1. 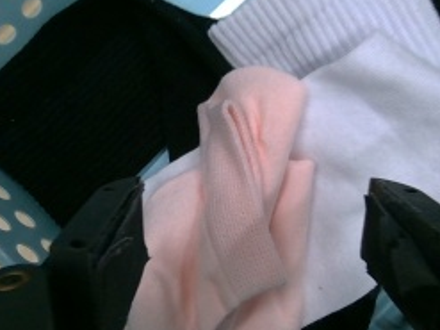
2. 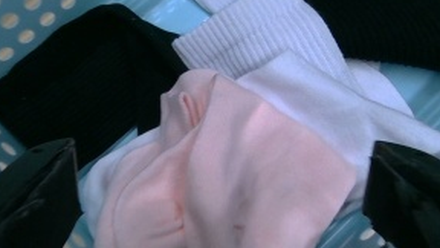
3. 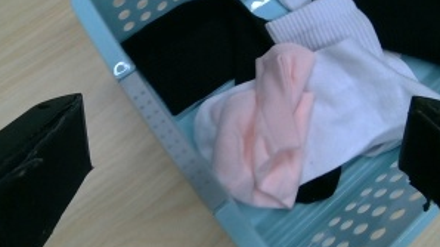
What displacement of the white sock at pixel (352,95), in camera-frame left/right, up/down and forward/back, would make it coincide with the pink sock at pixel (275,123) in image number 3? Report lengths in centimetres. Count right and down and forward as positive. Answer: -5.9, +1.7, -2.3
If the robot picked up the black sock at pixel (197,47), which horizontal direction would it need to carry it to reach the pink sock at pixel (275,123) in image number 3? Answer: right
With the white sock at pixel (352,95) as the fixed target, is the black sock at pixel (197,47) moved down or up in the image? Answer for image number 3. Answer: down
